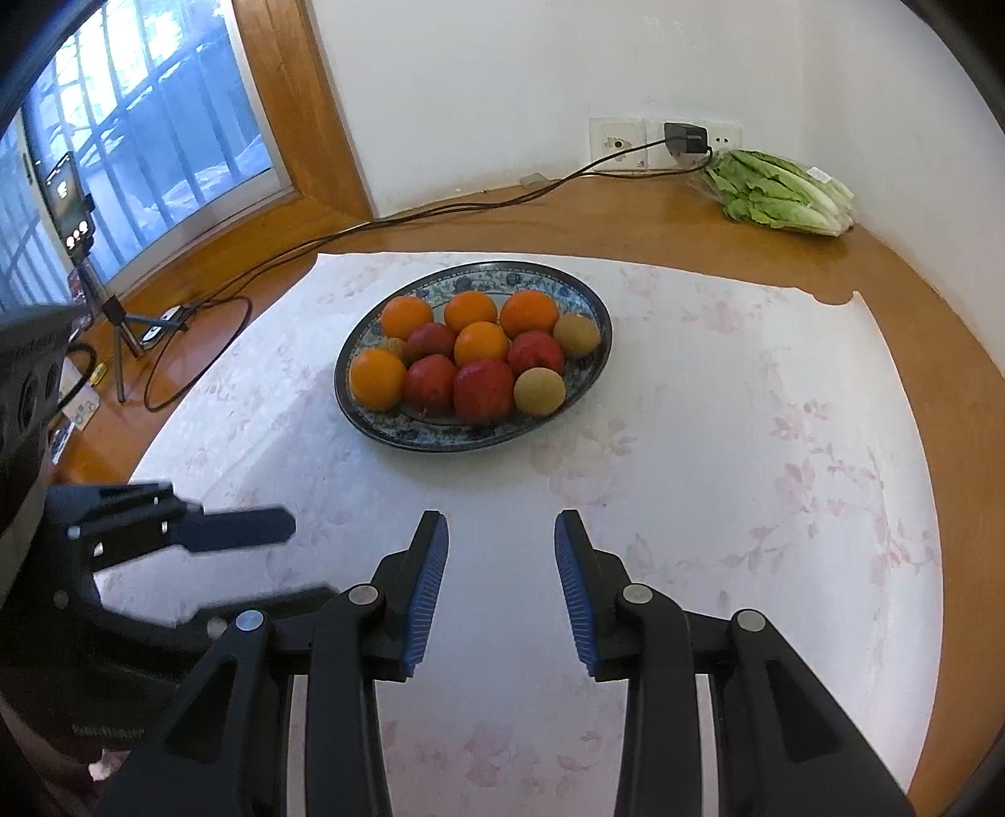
Does the small tan-green round fruit at pixel (539, 393) measure over 2 in across? Write 1 for yes and 0 for no.
0
How do I get the blue patterned plate at pixel (402, 429) to the location of the small tan-green round fruit at pixel (539, 393)? Answer in camera directions: left/right, up/down, forward/back.
right: 2.8 in, then up: 0.7 in, then back: 1.1 in
